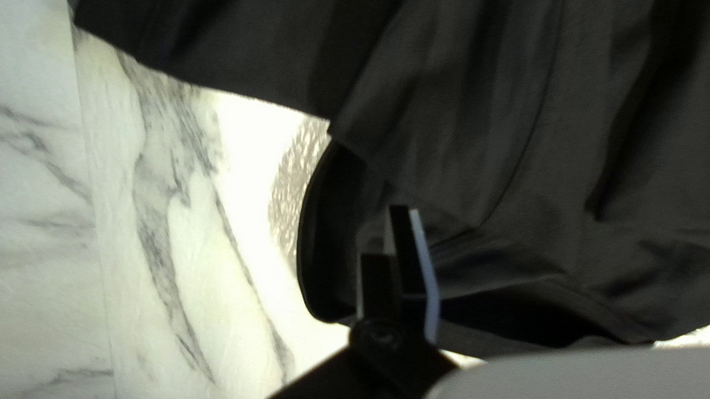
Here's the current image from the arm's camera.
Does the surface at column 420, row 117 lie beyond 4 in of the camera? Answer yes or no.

yes

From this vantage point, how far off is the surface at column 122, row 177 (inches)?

The camera is 10.8 in from the surface at column 122, row 177.

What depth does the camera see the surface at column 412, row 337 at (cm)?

Depth: 10.0 cm.

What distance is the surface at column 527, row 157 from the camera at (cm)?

Around 24.7 cm.

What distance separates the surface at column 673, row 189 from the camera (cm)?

Estimated at 24.4 cm.

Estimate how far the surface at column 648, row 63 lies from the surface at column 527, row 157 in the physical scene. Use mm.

I'd say 58 mm.

